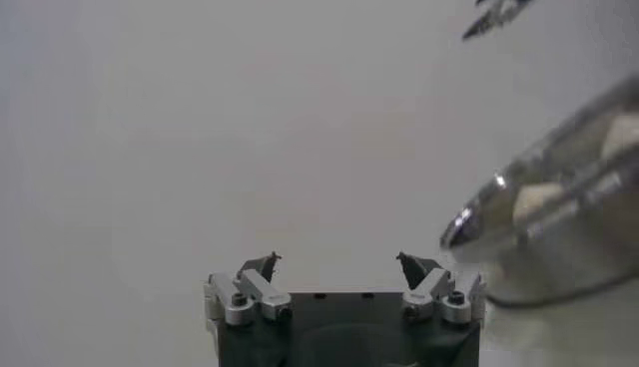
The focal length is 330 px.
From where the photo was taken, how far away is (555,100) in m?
0.662

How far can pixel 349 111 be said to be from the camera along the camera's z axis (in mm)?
640

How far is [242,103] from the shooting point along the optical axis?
0.630 m

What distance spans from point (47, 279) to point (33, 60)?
0.407 m

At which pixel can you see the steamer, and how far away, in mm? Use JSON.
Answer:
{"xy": [559, 229], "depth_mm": 230}

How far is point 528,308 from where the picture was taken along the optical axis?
27.4cm

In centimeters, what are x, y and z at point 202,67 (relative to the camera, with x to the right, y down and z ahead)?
(-23.0, -22.7, 63.3)

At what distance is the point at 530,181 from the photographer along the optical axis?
0.445m

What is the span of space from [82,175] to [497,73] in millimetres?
832

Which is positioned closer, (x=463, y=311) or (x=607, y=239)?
(x=463, y=311)

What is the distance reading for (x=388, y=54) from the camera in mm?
660

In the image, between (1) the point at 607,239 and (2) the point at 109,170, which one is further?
(2) the point at 109,170

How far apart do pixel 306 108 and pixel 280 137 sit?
76 mm

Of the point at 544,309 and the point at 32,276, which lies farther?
the point at 32,276

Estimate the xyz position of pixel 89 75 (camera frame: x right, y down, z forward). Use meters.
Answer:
(-0.439, -0.208, 0.616)

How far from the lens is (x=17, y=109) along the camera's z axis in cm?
60.1

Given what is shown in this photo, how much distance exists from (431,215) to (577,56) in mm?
466

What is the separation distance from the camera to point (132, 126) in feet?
2.014
